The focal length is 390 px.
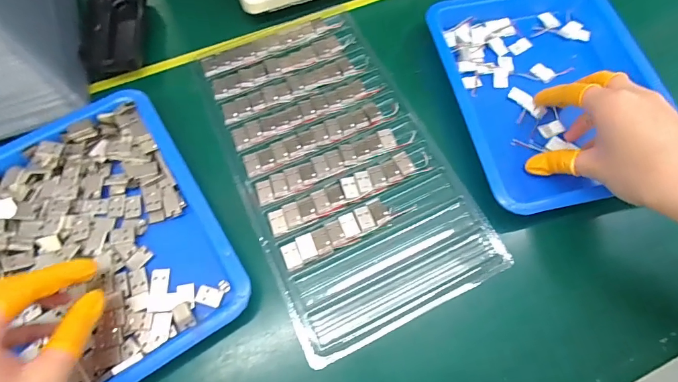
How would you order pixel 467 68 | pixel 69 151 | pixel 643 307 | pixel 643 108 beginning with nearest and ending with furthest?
pixel 643 108 < pixel 643 307 < pixel 69 151 < pixel 467 68

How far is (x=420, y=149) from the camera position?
1.075 feet

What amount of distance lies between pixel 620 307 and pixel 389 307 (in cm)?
17.4

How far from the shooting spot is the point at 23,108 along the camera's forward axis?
0.322 m

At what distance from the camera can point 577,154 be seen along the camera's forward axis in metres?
0.283

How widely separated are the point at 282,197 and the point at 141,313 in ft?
0.419

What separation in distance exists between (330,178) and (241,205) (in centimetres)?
7.5

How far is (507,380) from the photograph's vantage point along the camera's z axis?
0.266m

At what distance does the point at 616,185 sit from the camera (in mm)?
251

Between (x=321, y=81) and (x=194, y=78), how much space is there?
11.8 centimetres

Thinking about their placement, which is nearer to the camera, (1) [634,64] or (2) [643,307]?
(2) [643,307]

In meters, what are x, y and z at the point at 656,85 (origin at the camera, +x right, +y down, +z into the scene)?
(0.270, -0.090, 0.325)

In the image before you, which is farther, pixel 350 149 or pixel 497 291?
pixel 350 149

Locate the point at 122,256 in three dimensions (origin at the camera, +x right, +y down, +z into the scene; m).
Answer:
(-0.161, 0.049, 0.295)

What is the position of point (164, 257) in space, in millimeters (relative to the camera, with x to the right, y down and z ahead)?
(-131, 49, 297)

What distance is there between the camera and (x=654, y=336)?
27.6cm

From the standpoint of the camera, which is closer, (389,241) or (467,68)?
(389,241)

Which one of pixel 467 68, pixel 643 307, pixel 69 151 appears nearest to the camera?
pixel 643 307

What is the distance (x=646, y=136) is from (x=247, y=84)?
303mm

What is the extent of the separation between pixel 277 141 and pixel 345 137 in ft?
0.191

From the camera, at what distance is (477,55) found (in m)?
0.359

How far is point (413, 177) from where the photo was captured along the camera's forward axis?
0.316 metres

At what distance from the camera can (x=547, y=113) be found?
0.339 m
